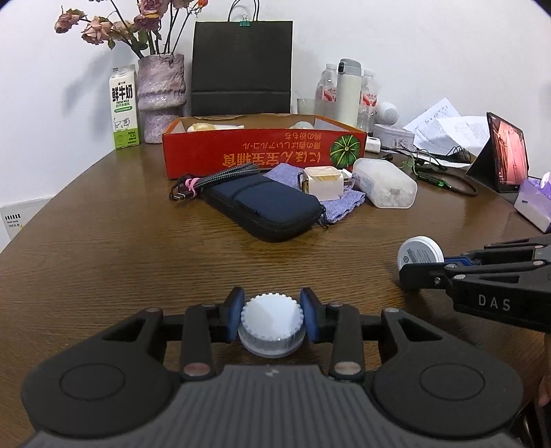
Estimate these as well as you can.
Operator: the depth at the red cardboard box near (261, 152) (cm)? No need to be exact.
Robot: 37
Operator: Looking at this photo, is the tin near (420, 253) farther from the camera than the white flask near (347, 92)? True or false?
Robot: false
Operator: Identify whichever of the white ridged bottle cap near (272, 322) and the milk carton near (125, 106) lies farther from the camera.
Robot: milk carton
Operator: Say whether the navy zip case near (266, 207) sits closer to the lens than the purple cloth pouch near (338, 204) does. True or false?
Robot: true
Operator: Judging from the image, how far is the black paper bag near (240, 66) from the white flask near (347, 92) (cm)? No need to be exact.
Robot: 28
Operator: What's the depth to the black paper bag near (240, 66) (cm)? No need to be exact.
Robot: 54
